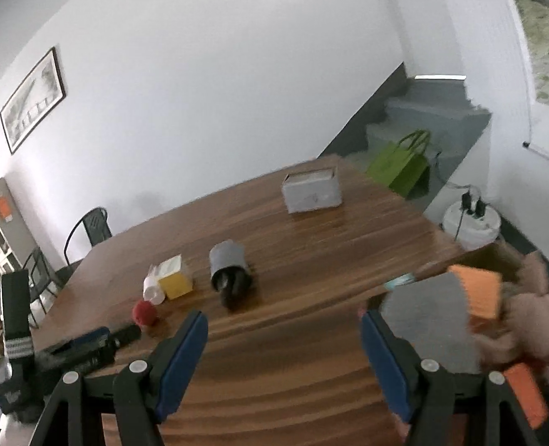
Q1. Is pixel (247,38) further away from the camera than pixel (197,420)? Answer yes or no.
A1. yes

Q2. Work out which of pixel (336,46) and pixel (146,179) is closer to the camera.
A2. pixel (336,46)

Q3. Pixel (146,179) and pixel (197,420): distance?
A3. 6.9 ft

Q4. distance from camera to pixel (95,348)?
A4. 0.5 ft

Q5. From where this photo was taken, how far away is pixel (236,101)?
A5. 5.6 ft

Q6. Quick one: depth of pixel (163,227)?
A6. 2.3 ft

